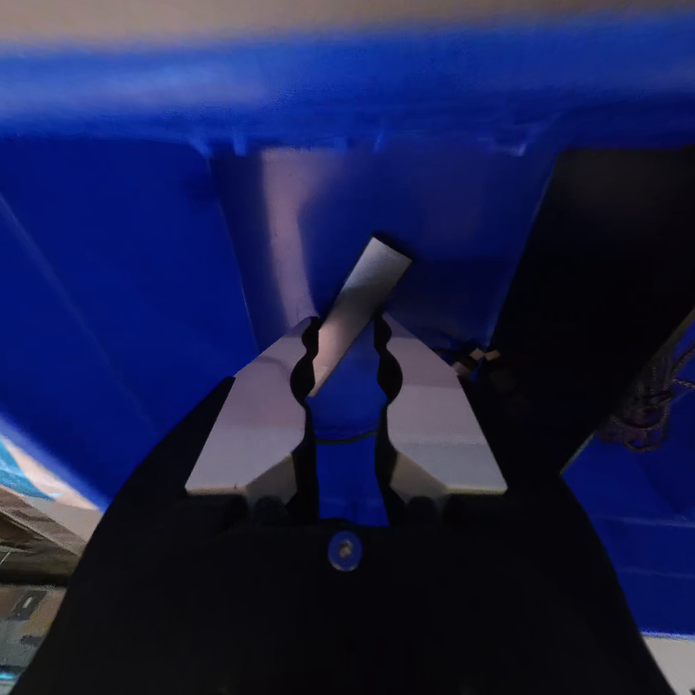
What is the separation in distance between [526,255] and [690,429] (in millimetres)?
174

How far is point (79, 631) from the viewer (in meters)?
0.044

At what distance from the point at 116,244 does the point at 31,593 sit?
5615 millimetres

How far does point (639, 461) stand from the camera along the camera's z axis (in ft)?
0.672

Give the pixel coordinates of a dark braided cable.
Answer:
(647, 406)

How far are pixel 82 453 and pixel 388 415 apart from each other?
79 mm

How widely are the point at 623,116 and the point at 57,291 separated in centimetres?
11.3

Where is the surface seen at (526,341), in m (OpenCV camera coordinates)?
(0.076, -0.003, 0.124)

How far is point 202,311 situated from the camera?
11.8 cm

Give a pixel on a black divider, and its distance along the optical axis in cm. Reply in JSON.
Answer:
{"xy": [601, 282], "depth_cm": 8.5}

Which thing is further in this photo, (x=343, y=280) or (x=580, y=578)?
(x=343, y=280)

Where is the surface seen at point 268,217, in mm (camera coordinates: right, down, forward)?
(-35, -57, 128)

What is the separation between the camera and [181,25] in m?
0.090

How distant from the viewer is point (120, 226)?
0.078 metres

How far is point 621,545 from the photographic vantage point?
0.173 m

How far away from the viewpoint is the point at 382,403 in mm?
203

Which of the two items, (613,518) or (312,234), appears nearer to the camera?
(312,234)

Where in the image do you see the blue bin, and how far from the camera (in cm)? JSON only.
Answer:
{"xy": [113, 263], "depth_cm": 7.7}

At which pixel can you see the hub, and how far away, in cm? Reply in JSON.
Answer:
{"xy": [370, 286], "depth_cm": 13.5}

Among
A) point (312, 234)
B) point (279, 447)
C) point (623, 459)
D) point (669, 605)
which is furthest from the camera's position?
point (623, 459)

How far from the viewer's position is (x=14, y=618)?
10.481ft
